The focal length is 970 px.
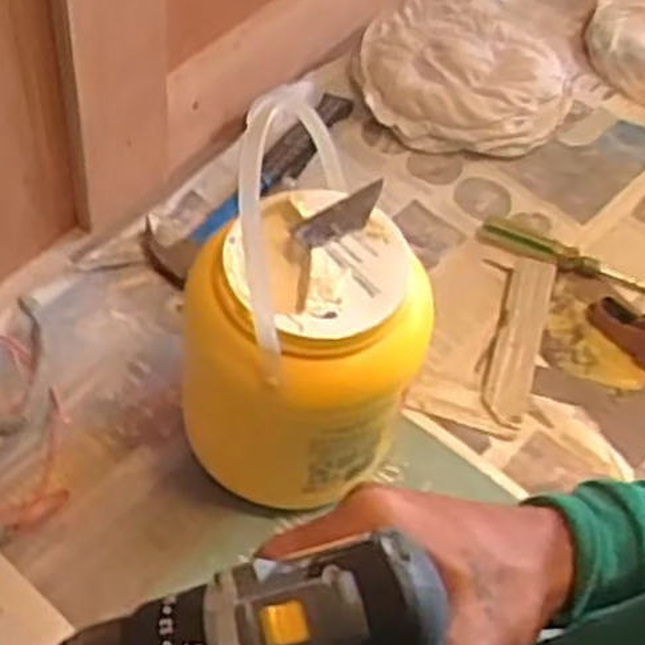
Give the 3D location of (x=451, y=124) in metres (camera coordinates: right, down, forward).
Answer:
(0.114, -0.178, 0.890)

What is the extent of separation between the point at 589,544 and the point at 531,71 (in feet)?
1.931

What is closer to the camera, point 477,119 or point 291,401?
point 291,401

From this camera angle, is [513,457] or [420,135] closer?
[513,457]

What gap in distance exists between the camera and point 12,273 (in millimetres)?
816

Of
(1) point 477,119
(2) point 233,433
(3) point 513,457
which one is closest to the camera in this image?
(2) point 233,433

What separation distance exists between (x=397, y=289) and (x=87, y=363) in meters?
0.307

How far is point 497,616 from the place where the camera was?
393 mm

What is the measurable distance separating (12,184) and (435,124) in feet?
1.243

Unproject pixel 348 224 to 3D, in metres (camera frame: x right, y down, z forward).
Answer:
(0.015, -0.060, 0.604)

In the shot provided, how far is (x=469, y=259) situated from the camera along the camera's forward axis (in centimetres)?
84.6

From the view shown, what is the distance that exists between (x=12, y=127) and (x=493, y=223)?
16.07 inches

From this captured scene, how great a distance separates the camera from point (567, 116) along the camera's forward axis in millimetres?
927

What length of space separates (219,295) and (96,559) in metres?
0.230

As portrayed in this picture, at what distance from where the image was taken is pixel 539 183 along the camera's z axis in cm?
89.1

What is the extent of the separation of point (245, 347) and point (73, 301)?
0.289 meters

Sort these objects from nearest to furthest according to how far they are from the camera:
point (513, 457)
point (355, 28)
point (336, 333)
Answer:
point (336, 333), point (513, 457), point (355, 28)

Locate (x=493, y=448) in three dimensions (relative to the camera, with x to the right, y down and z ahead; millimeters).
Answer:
(128, 95, 757)

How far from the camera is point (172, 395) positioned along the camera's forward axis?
767 millimetres

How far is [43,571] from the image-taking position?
675mm

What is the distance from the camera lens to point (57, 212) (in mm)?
826

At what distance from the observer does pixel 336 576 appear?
0.356m

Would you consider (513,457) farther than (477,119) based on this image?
No
